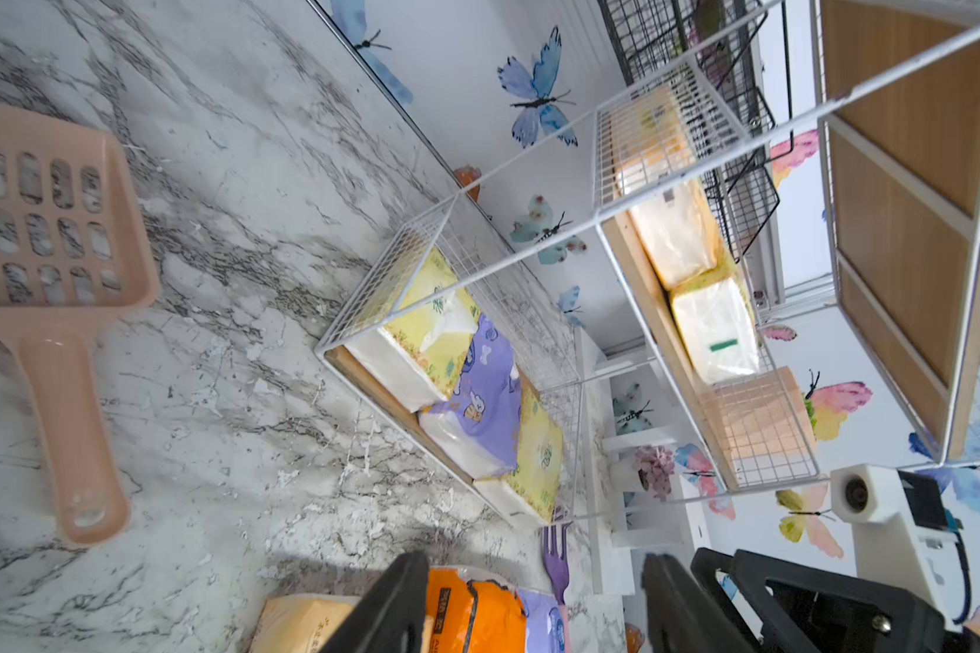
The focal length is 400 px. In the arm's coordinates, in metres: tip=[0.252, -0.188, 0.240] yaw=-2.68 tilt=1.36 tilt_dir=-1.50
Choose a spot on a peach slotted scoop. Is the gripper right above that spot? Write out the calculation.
Peach slotted scoop: at (65, 225)
Where the gripper would land: (111, 623)
Gap right in the image ≈ -0.105 m
Gap up in the image ≈ 0.151 m
Image right, in the arm's axes = (cos(yaw), sin(yaw)) = (cos(-2.68), sin(-2.68)) = (-0.895, -0.445)
Image up, in the arm's axes = (-sin(yaw), cos(yaw)) = (0.445, -0.895)
Move = gap right × image right + gap up × image up = -0.105 × (-0.895, -0.445) + 0.151 × (0.445, -0.895) = (0.161, -0.088) m
New position = tip + move = (0.252, -0.188) + (0.161, -0.088) = (0.413, -0.276) m
Length of the move = √(0.161² + (-0.088)²) = 0.183 m
Lined up (within 0.02 m)? 0.183 ≥ 0.02, so no
